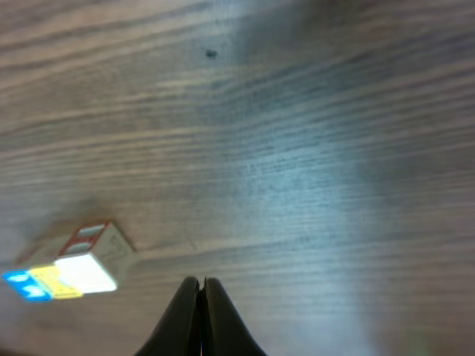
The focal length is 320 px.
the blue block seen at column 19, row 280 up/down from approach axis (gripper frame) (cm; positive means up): -9
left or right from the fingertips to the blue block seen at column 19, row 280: left
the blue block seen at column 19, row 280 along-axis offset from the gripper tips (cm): 10
